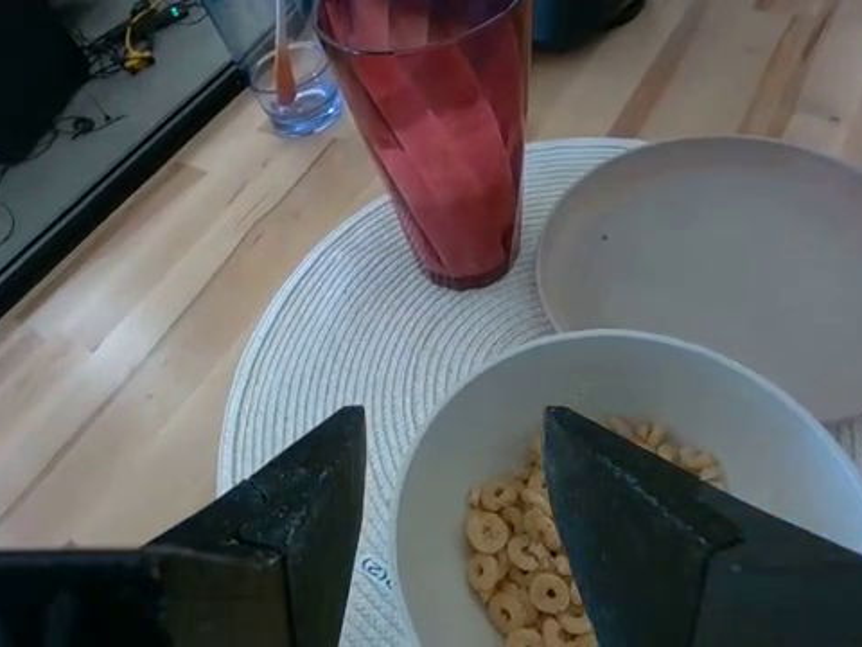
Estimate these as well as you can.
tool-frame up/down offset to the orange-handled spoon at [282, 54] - up: 10 centimeters
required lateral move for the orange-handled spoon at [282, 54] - left
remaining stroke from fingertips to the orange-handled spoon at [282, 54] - 36 centimeters
